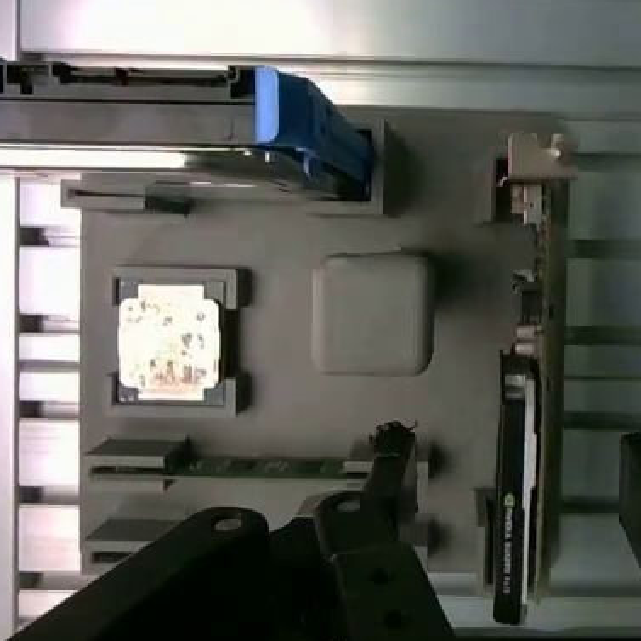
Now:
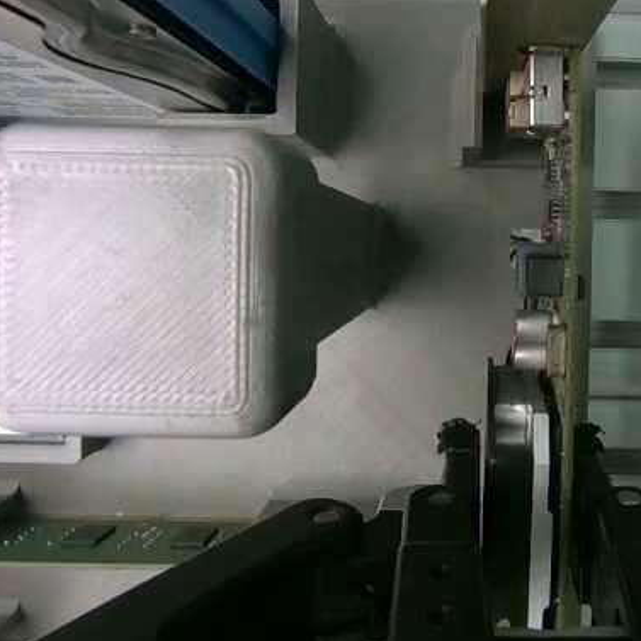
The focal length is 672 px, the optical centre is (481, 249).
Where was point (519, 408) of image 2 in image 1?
[518, 377]
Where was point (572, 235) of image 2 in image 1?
[546, 282]
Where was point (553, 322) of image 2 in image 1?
[537, 329]
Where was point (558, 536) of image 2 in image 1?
[539, 446]
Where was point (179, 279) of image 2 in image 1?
[392, 318]
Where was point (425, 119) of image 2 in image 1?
[457, 193]
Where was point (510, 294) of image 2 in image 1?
[512, 309]
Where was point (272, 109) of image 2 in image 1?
[367, 198]
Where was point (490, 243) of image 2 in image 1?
[499, 275]
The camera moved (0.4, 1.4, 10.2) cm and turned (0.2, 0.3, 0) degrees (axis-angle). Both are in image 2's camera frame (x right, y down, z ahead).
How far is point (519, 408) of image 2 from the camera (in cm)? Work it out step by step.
Match in image 1: (518, 377)
Lens distortion: small
Without the rotation = (518, 377) rotated by (-0.2, -0.3, 0) degrees = (514, 379)
Disparity in y = 379 - 408 = -29 px
Pixels from centre = 379 - 249 = 130 px
Depth = (focal length * move down - pixels from centre * move ahead) / disparity = (672 * 1.4 - 130 * 10.2) / (-29) = (940.8 - 1326) / (-29) = -385.2 / (-29) = 13.3 cm
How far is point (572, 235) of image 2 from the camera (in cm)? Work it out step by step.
Match in image 1: (546, 282)
Lens distortion: small
Without the rotation = (546, 282) rotated by (-0.2, -0.3, 0) degrees = (542, 284)
Disparity in y = 284 - 235 = 49 px
Pixels from centre = 284 - 249 = 35 px
Depth = (focal length * move down - pixels from centre * move ahead) / disparity = (672 * 1.4 - 35 * 10.2) / 49 = (940.8 - 357) / 49 = 583.8 / 49 = 11.9 cm
